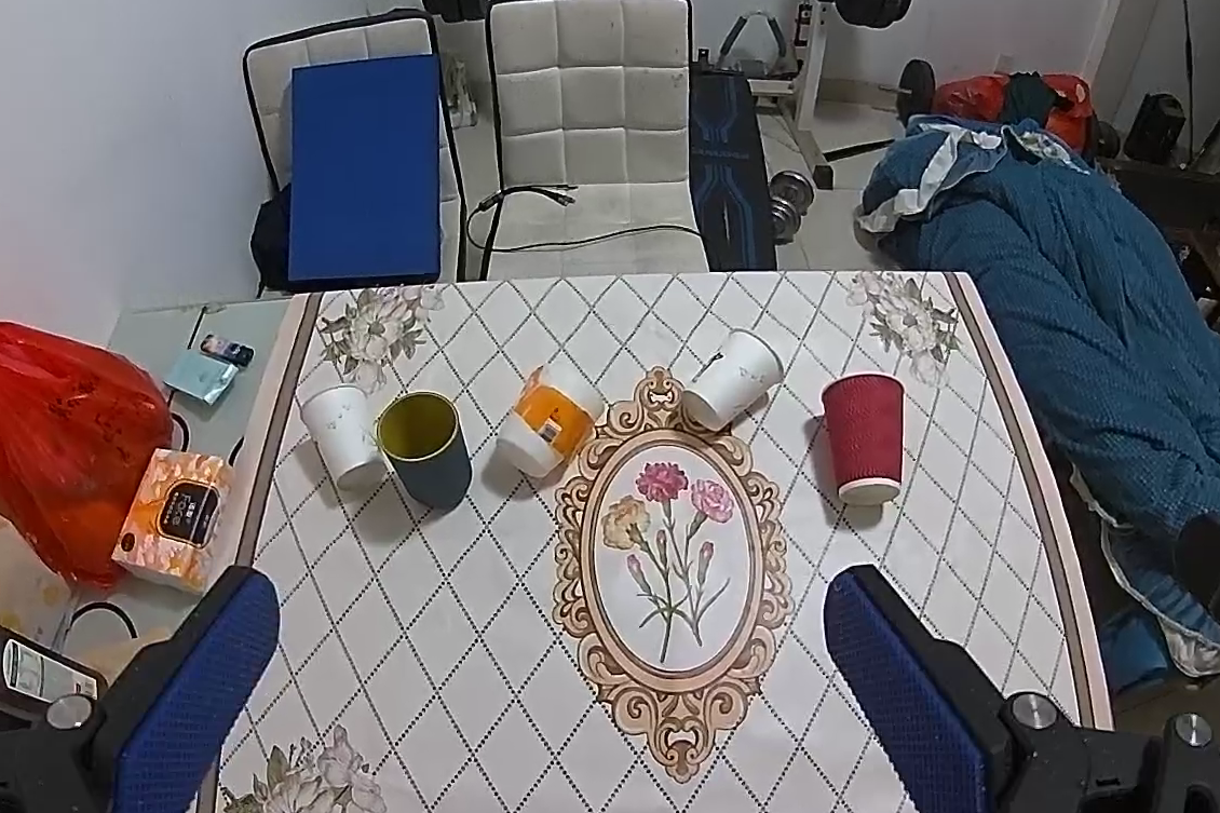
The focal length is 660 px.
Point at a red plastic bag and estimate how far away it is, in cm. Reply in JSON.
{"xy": [62, 423], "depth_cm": 52.1}
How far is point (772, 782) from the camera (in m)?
0.440
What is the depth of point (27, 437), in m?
0.487
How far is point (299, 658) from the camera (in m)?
0.527
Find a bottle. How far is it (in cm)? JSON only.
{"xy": [19, 662], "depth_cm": 37.8}
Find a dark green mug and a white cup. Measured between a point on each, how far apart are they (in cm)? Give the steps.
Dark green mug: pixel (422, 438), depth: about 58.8 cm
White cup: pixel (746, 365), depth: about 61.5 cm
Difference across the image: about 31.0 cm
Depth difference = 61.5 - 58.8 = 2.7 cm
Distance = sqrt(difference across the image^2 + depth difference^2) = sqrt(31.0^2 + 2.7^2) = 31.1 cm
